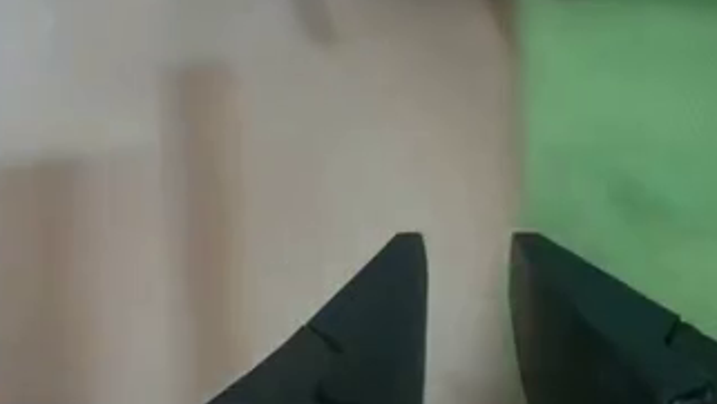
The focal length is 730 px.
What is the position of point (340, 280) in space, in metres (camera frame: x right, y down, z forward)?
(-0.003, 0.015, 0.141)

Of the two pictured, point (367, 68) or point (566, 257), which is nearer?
point (566, 257)

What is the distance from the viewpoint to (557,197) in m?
0.151

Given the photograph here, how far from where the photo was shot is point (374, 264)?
0.305 ft

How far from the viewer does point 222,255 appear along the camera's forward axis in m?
0.146

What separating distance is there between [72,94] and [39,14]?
0.134 ft

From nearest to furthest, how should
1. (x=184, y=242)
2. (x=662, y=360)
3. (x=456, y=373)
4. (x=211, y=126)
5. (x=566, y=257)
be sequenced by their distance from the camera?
1. (x=662, y=360)
2. (x=566, y=257)
3. (x=456, y=373)
4. (x=184, y=242)
5. (x=211, y=126)

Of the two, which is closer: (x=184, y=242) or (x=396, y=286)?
(x=396, y=286)

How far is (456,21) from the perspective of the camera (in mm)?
195

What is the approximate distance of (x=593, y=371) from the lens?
72mm

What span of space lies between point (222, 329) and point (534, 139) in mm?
79

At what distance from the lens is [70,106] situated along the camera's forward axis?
0.178 metres

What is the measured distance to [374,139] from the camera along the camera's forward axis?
166 mm

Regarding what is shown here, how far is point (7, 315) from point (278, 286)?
5.0 centimetres

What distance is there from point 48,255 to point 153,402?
4.1 cm

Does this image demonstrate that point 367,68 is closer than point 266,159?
No

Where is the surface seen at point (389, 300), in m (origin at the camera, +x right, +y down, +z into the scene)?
(0.004, 0.011, 0.081)

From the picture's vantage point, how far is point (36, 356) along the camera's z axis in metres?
0.134

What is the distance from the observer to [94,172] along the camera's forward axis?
0.163 m

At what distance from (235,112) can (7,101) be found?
5.7cm

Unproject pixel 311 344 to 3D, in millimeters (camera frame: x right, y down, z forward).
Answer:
(-4, 13, 71)

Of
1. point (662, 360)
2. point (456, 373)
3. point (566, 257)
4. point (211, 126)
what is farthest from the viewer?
point (211, 126)
